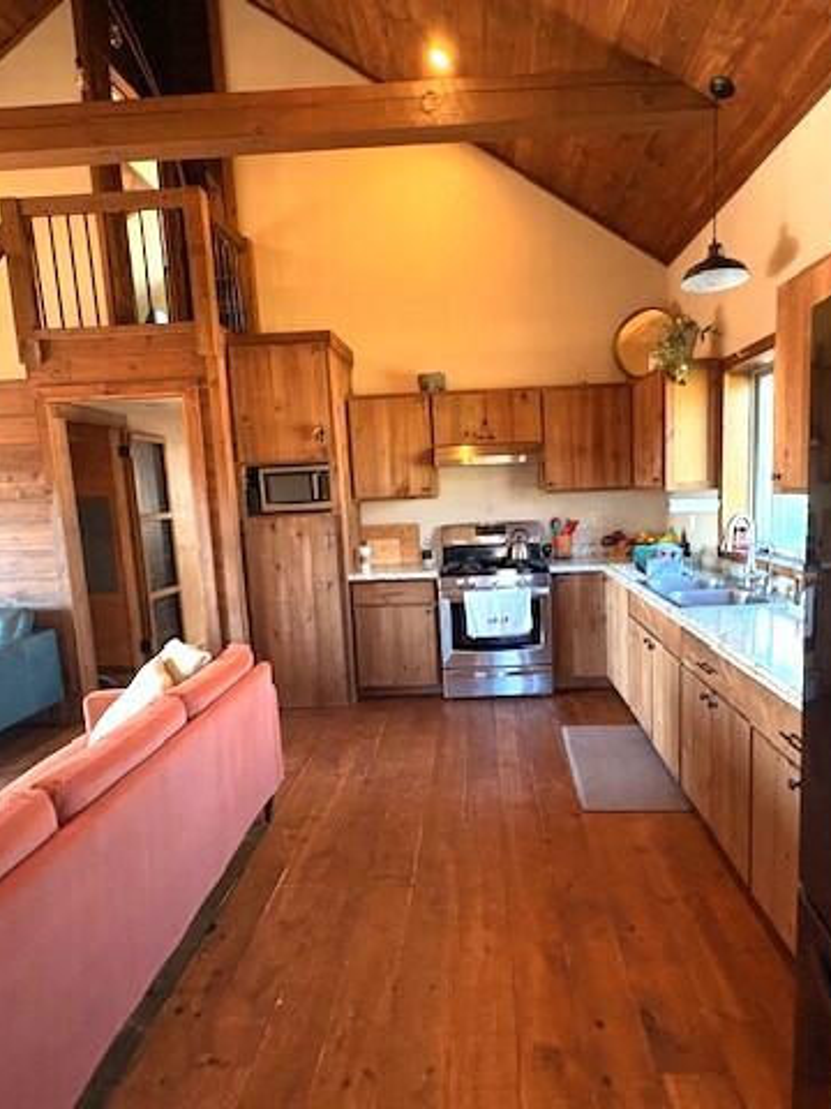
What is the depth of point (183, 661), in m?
2.62
